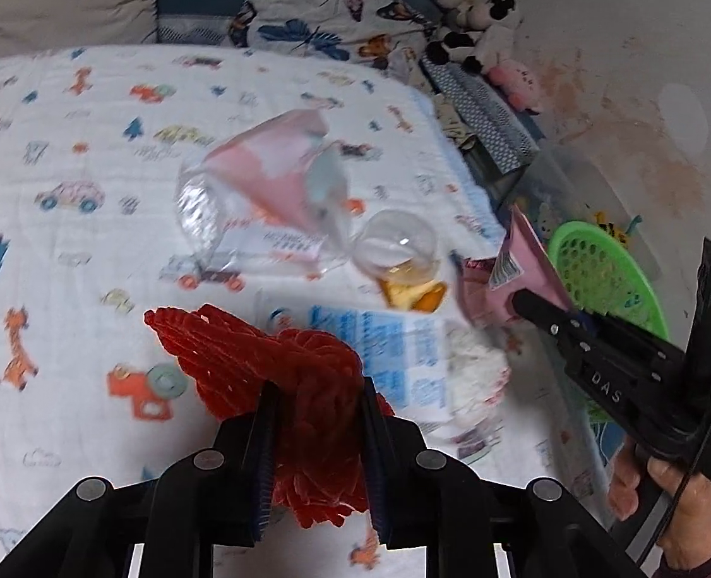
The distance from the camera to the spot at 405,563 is 0.193 metres.
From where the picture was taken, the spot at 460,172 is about 0.442 metres away.
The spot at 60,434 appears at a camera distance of 0.150 metres.
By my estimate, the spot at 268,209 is 0.247 metres from the camera.
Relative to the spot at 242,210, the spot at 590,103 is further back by 0.695 metres.
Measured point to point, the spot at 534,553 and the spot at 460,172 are 0.441 metres apart.
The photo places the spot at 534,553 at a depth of 0.053 metres.
